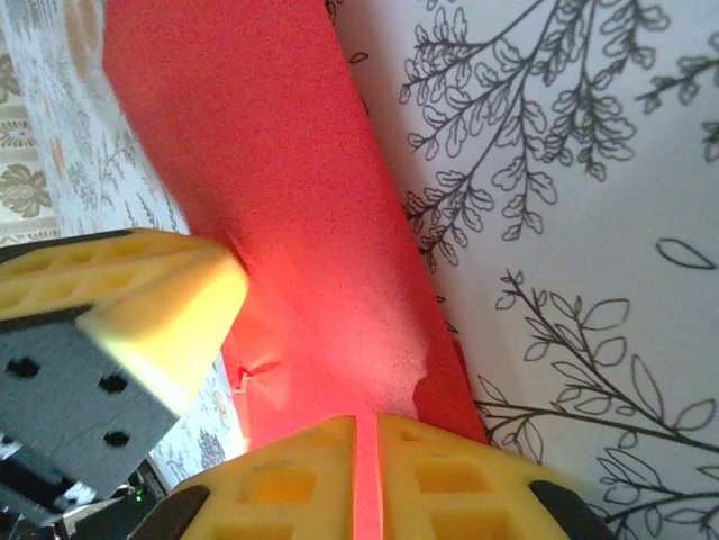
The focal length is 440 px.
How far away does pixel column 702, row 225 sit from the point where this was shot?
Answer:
The depth is 4.5 centimeters.
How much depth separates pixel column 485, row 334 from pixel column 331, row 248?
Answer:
Pixel column 331, row 248 is farther by 2.3 centimeters.
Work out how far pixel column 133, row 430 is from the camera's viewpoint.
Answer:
The camera is 10.6 centimeters from pixel column 133, row 430.
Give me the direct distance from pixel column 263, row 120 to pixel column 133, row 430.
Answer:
8.0 centimeters or so.
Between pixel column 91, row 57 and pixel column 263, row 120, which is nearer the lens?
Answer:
Pixel column 263, row 120 is in front.
